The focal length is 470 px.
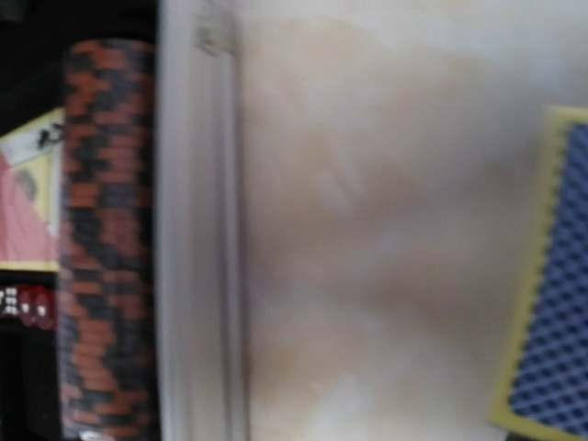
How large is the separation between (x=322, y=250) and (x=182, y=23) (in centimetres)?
7.8

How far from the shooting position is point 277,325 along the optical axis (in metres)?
0.141

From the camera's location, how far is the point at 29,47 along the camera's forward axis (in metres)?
0.163

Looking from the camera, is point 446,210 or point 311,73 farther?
point 311,73

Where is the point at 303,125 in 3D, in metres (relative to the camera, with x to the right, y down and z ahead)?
(0.004, -0.029, 0.140)

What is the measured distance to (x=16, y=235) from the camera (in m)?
0.190

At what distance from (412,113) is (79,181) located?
0.096 metres

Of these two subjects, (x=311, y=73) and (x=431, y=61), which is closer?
(x=431, y=61)

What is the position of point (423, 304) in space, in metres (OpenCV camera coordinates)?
(0.034, 0.021, 0.116)

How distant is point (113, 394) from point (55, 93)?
4.66 inches

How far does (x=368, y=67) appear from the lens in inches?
5.07

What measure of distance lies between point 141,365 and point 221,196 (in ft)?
0.181

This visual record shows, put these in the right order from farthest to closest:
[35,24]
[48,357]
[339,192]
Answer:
[48,357]
[35,24]
[339,192]

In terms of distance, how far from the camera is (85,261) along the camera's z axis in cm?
12.6

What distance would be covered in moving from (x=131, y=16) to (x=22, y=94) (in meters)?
0.078

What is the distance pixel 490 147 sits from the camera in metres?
0.109

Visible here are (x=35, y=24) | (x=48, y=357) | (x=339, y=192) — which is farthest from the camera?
(x=48, y=357)

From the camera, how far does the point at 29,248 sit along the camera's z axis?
182mm

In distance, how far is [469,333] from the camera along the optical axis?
0.109m

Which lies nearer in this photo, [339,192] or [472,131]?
[472,131]

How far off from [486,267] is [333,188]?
48mm

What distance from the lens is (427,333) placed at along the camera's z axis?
115 millimetres

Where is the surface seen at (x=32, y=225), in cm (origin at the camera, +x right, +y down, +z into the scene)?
(-10.7, 0.2, 18.0)
